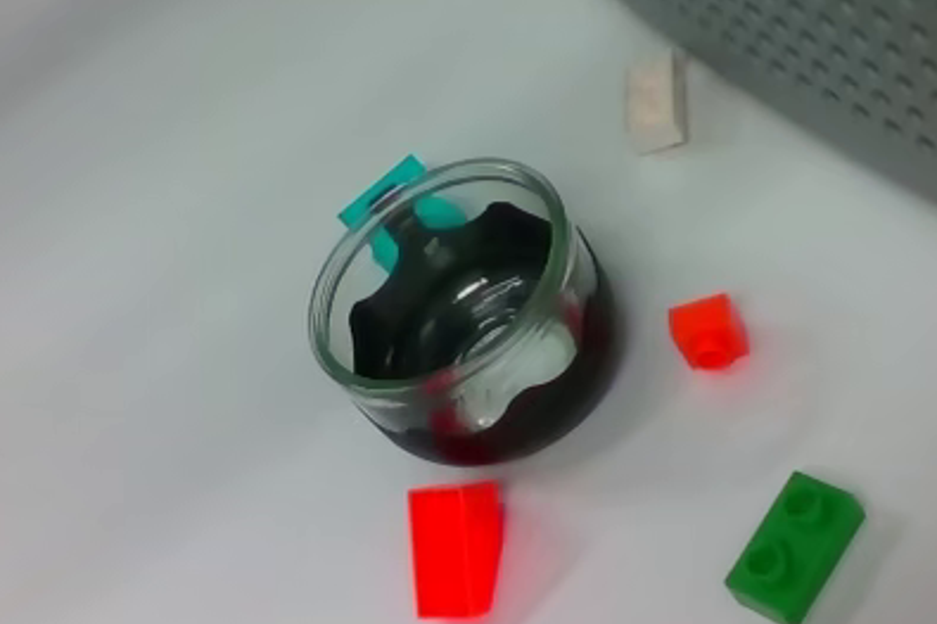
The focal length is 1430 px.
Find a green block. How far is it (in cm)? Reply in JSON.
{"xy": [814, 518], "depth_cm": 32.1}
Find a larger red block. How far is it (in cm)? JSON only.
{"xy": [456, 520], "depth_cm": 35.7}
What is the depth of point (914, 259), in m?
0.36
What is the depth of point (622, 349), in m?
0.39
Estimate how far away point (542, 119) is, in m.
0.46
